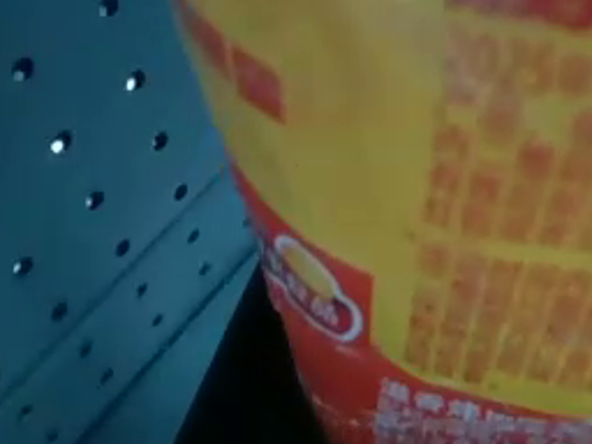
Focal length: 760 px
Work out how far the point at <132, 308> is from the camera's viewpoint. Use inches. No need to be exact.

10 in

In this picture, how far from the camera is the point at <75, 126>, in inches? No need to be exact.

7 in

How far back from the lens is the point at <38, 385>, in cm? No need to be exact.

23 cm

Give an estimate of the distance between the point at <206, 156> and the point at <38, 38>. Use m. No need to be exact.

0.08 m

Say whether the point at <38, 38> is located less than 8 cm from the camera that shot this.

no

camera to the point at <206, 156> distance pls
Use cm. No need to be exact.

24 cm

